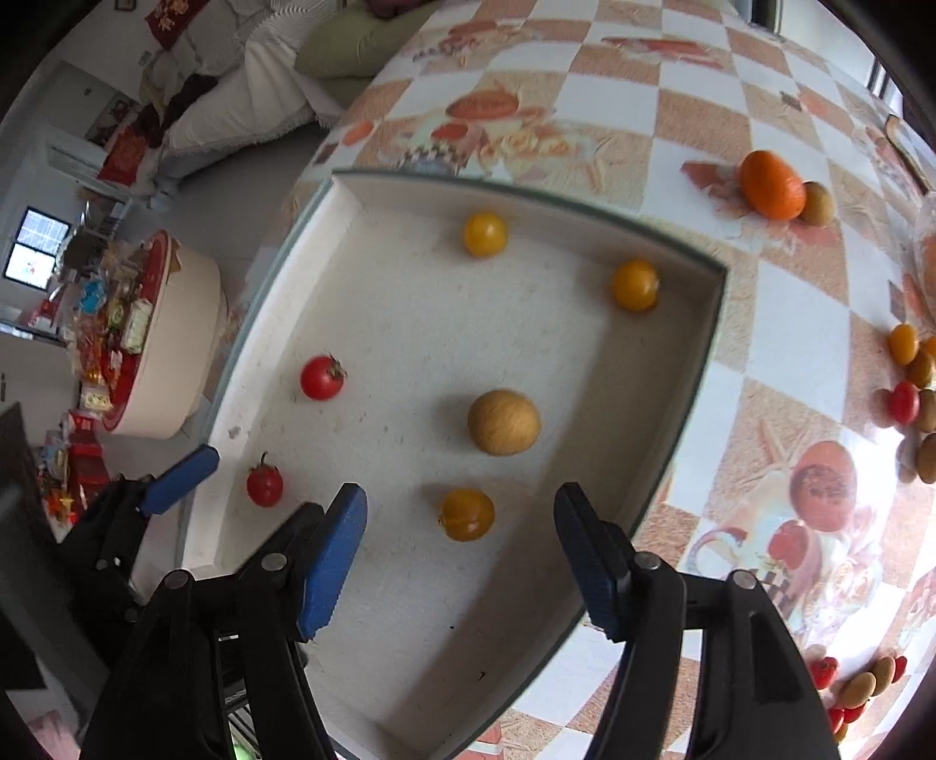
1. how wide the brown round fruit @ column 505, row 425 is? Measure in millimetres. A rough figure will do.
26 mm
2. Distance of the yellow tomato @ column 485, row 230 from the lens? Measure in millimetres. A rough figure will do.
148 mm
